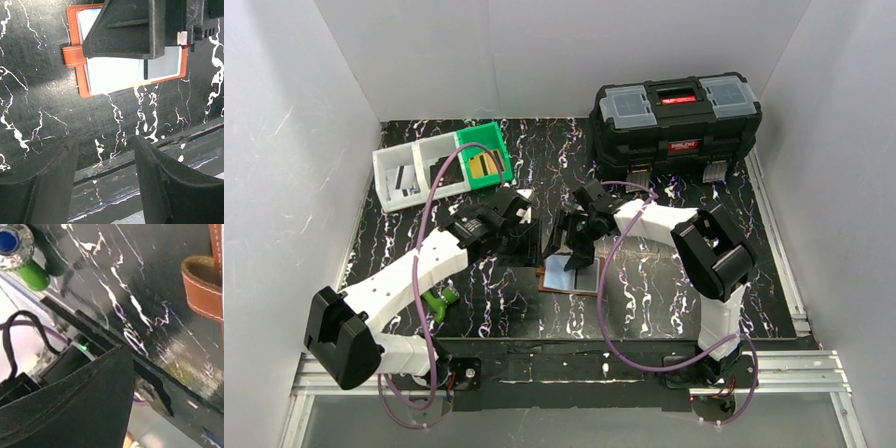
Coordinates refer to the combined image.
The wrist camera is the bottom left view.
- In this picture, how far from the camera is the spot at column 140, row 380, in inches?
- 17.6 inches
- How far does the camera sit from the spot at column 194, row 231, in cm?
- 16.9 centimeters
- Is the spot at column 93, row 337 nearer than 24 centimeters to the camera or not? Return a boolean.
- false
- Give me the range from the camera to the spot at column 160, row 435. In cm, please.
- 65.1 centimeters
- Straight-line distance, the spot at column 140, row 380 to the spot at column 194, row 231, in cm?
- 29.1 centimeters
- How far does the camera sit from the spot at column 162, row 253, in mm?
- 206 millimeters
